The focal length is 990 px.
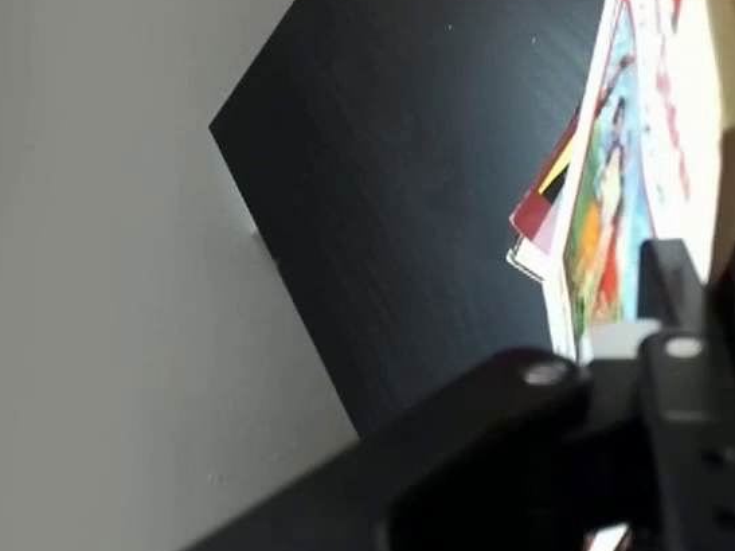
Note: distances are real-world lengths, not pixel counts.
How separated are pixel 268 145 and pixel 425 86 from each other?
120 mm

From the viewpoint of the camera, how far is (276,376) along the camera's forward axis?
719mm

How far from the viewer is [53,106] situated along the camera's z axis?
2.227 feet

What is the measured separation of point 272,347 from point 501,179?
34.2 centimetres

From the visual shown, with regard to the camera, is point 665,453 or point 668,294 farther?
point 668,294

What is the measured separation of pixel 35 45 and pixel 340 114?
275 millimetres

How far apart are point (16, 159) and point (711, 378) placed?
1.953ft

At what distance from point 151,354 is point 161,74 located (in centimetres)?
21.8

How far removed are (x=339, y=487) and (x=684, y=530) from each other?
0.115 feet

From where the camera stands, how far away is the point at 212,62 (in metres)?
0.789

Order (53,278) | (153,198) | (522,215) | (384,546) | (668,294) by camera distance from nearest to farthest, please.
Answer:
(384,546)
(668,294)
(522,215)
(53,278)
(153,198)

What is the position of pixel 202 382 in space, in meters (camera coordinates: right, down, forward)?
(-0.106, 0.069, 0.678)

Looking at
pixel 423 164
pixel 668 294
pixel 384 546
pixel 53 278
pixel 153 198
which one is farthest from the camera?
pixel 153 198

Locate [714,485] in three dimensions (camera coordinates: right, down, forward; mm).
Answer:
(33, 20, 91)

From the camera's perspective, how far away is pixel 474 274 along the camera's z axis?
0.425 metres

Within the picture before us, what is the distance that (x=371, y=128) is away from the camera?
0.494m

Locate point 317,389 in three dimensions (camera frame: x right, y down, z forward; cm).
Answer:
(-3.4, 8.2, 73.8)

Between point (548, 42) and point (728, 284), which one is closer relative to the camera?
point (728, 284)

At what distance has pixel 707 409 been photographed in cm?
10.6

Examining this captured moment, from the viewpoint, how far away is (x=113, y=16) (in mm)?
738

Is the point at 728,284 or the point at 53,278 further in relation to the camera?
the point at 53,278

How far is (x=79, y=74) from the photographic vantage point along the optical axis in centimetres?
70.0

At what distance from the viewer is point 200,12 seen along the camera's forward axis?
0.802 meters
